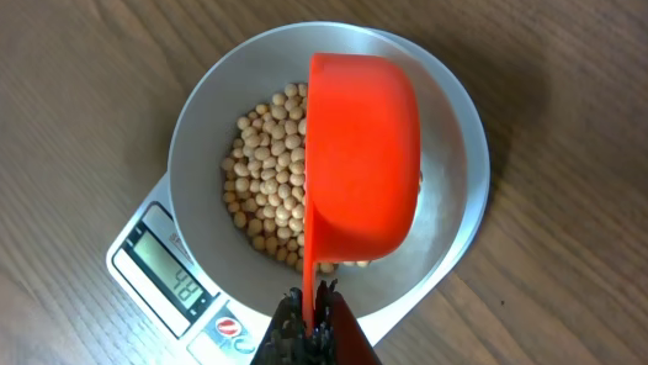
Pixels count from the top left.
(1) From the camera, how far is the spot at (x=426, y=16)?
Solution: I'd estimate 0.232 meters.
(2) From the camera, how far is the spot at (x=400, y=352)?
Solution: I'd estimate 0.229 meters.
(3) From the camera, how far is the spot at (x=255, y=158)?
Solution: I'd estimate 0.190 meters.
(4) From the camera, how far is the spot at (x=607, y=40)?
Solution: I'd estimate 0.217 meters.
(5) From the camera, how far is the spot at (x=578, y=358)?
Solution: I'd estimate 0.215 meters.
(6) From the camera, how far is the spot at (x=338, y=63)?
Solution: I'd estimate 0.100 meters.
